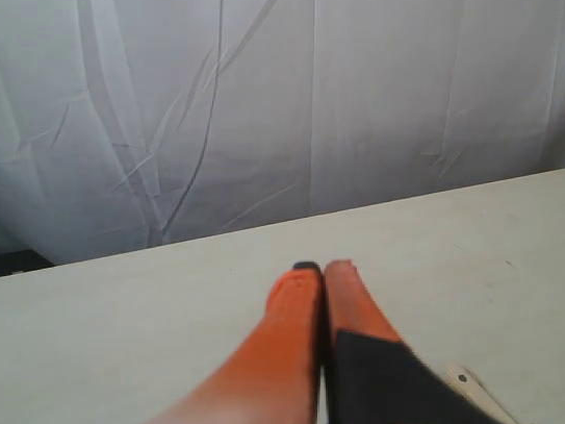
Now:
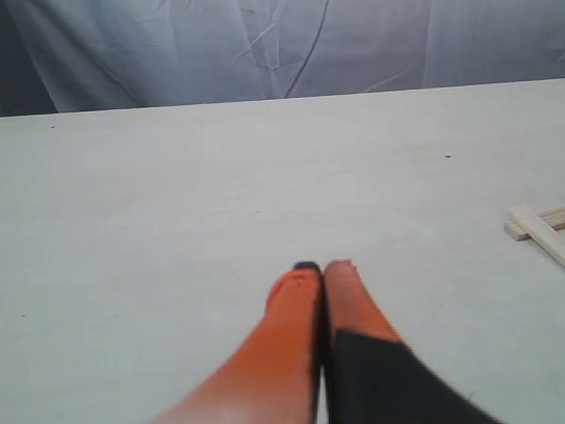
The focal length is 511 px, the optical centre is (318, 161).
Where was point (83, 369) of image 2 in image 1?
out of view
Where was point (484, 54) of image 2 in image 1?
[366, 164]
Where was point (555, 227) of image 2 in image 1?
hidden
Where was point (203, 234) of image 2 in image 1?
out of view
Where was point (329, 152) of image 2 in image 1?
[208, 329]
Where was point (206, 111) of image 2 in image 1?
[74, 277]
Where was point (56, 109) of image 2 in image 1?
out of view
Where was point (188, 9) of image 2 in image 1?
[53, 149]
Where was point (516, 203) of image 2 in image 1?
hidden
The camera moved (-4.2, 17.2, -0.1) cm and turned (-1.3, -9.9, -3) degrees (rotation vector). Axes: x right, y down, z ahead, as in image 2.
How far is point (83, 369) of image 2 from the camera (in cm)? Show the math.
In image 1: out of view, so can't triangulate
Depth by eye ~ 32.6 cm
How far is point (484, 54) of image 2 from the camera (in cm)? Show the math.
In image 1: (366, 164)
Lens distortion: small
With the camera's turn undone = (366, 164) rotated by (1.3, 9.9, 3) degrees = (458, 157)
Shift in y = 157 - 54 = 103 px
Pixels from centre = 157 - 161 = -4 px
Depth = (focal length * move down - pixels from centre * move ahead) / shift = (511 * 17.2 - (-4) * (-0.1)) / 103 = (8789.2 - 0.4) / 103 = 8788.8 / 103 = 85.3 cm
